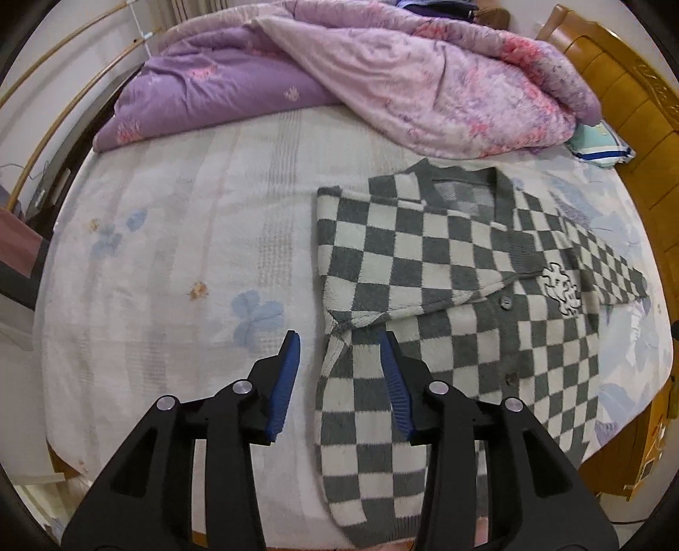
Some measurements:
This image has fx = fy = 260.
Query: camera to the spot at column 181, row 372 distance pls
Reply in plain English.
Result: The camera is 33.8 cm from the spot at column 181, row 372.
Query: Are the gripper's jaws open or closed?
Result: The gripper's jaws are open.
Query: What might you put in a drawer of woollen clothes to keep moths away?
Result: Cedar blocks or lavender sachets
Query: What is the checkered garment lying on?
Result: The checkered garment is lying on the bed.
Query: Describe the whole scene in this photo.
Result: A black two-jawed gripper with blue pads reaches over a bed with a pale, flower-patterned sheet. A grey and white checkered garment lies partly folded on the bed, and a purple and pink floral quilt is bunched up at the far side. A carved wooden headboard with tan panels stands on the right.
